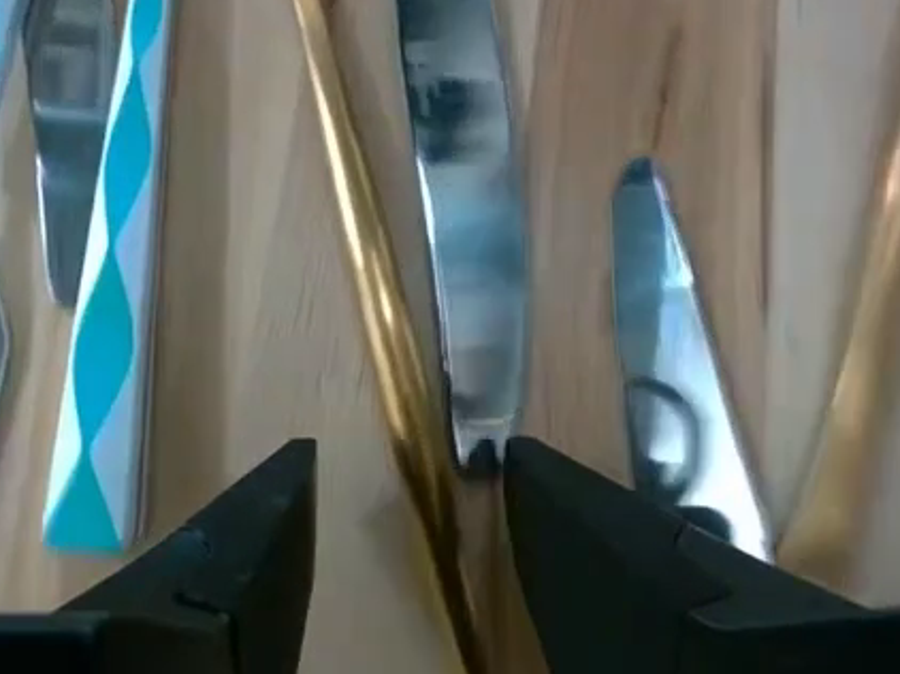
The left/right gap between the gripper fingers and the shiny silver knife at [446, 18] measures 7 millimeters right.
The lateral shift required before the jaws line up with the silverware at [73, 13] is 66 millimeters left.
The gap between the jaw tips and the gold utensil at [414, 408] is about 13 millimeters.
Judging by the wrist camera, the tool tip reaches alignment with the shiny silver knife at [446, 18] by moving up.
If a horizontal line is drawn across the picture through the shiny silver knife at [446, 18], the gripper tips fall below it.
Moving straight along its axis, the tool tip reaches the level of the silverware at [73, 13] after 53 millimeters.
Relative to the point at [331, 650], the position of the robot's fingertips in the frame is higher.
